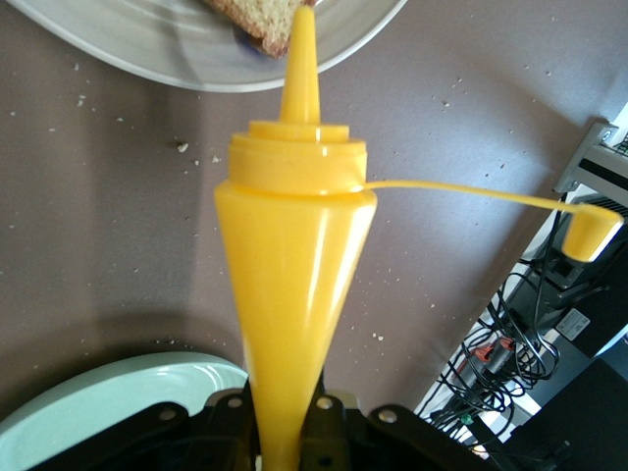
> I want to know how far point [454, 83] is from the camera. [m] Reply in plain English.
It's 0.256m away.
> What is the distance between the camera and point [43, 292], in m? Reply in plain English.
About 0.195m from the camera.
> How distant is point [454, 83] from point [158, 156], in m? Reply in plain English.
~0.196m
